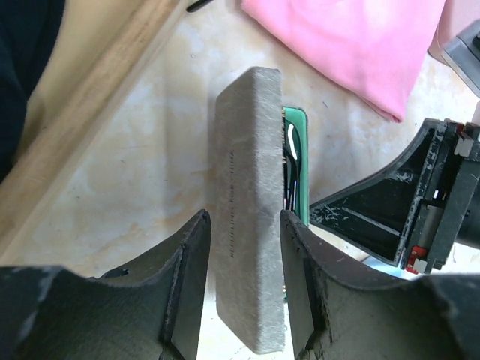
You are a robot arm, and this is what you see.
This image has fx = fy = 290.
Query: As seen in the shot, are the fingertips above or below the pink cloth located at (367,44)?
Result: below
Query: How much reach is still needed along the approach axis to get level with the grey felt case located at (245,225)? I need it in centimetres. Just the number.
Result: 0.6
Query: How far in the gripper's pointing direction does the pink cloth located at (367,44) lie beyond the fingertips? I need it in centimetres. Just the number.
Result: 19.3
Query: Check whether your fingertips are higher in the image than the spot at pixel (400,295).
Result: yes
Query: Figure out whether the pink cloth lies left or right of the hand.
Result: right
